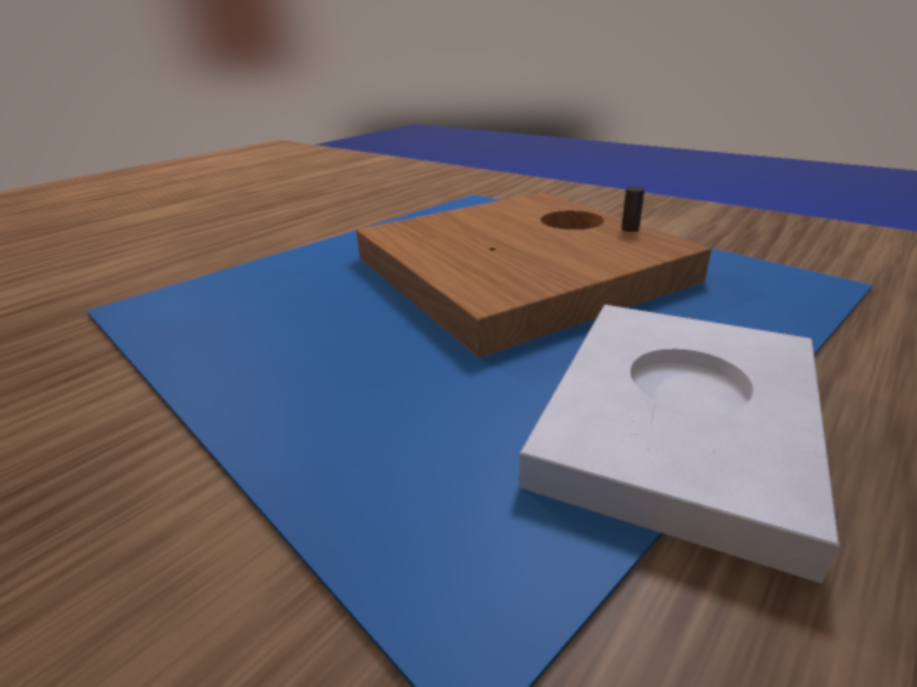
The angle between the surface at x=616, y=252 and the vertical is 90 degrees.
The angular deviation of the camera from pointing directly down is 60 degrees.
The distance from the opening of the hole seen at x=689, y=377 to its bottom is 0.7 centimeters.
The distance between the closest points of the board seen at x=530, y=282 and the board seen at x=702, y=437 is 1.2 centimeters.
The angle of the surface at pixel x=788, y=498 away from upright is 90 degrees.
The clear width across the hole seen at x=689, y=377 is 4.2 centimeters.
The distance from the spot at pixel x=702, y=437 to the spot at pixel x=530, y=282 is 11.9 centimeters.
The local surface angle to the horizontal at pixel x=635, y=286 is 90 degrees.
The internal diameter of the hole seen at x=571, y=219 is 4.0 centimeters.
